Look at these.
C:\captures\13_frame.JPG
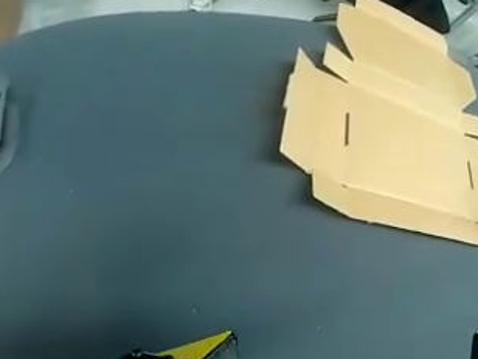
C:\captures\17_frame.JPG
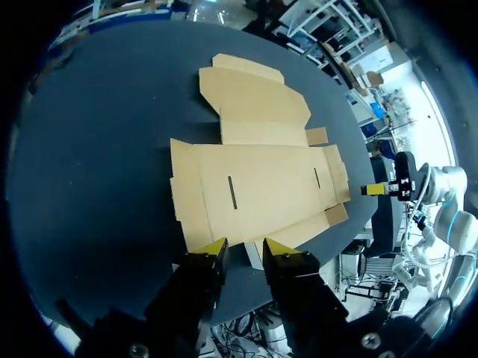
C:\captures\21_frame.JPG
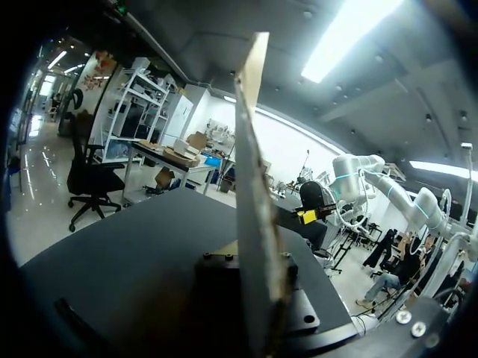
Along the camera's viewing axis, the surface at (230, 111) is 181 in out.
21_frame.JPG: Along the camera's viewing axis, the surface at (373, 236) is 156 in out.
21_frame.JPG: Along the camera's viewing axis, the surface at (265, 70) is 123 in out.
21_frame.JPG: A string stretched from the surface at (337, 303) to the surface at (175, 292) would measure 17 in.
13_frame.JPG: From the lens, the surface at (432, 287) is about 11 in away.
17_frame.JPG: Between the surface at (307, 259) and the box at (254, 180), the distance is 6 in.
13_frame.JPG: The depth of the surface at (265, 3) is 61 in.
